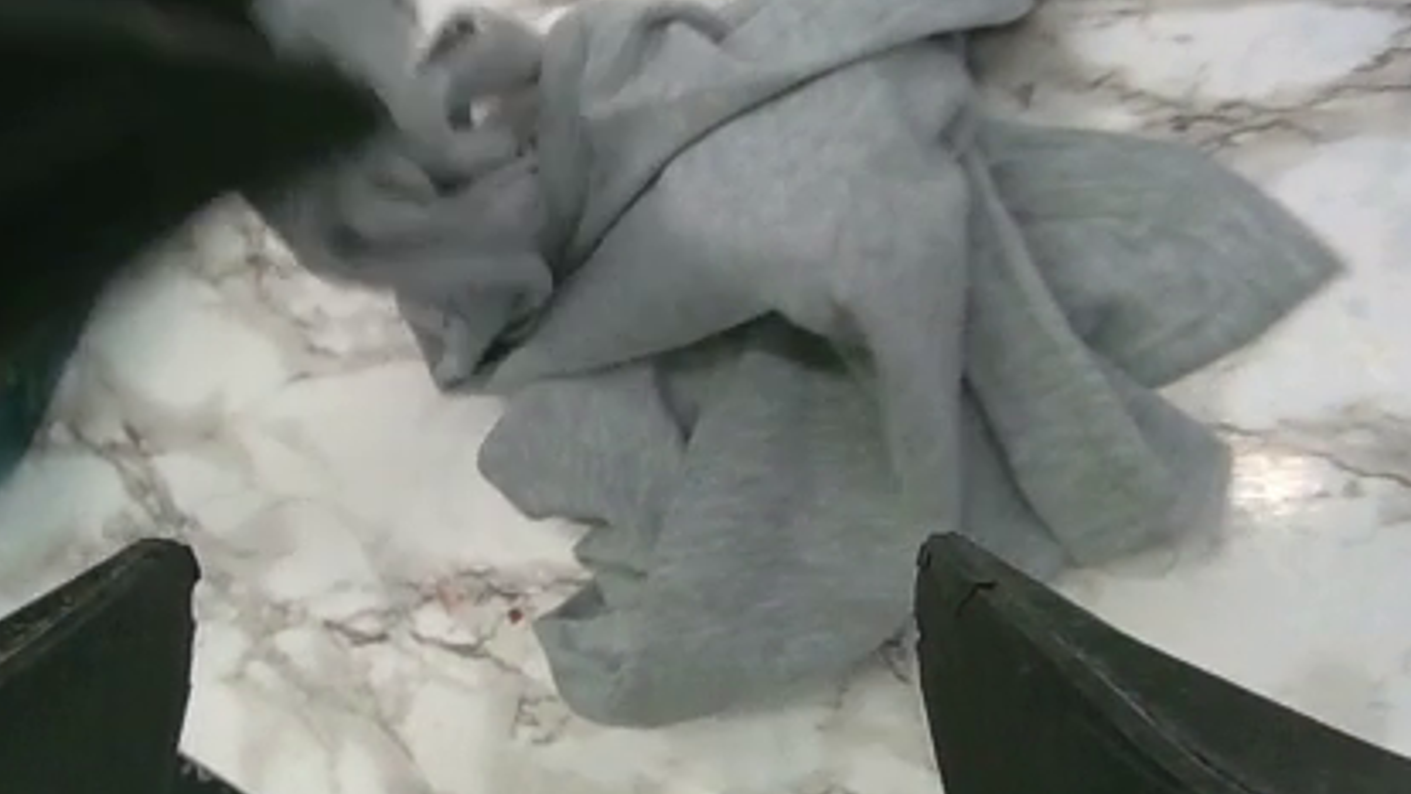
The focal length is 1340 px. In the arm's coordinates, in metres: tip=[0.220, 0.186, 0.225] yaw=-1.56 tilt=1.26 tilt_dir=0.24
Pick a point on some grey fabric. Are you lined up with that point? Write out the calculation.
Grey fabric: pixel (802, 311)
Spot straight below the gripper: (1087, 703)
Offset right in the image ≈ -0.028 m
Offset up in the image ≈ 0.078 m
Image right, in the arm's axes = (cos(yaw), sin(yaw)) = (cos(-1.56), sin(-1.56)) = (0.011, -1.000)
Image up, in the arm's axes = (-sin(yaw), cos(yaw)) = (1.000, 0.011)
Move = offset right * image right + offset up * image up = -0.028 * (0.011, -1.000) + 0.078 * (1.000, 0.011) = (0.078, 0.029) m
New position = tip + move = (0.220, 0.186) + (0.078, 0.029) = (0.298, 0.215) m
Distance to move = sqrt(0.078^2 + 0.029^2) = 0.083 m
Lined up (within 0.02 m)? 0.083 >= 0.02, so no
